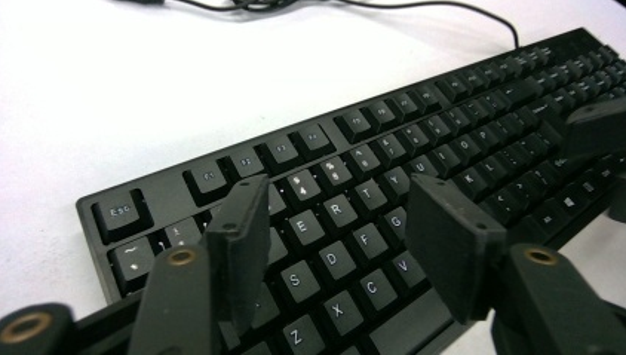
more distant: the spot at pixel (335, 222) or the spot at pixel (487, 299): the spot at pixel (335, 222)
camera depth of the spot at pixel (193, 214): 5.5 in
viewer distance to the spot at pixel (48, 161): 6.2 in
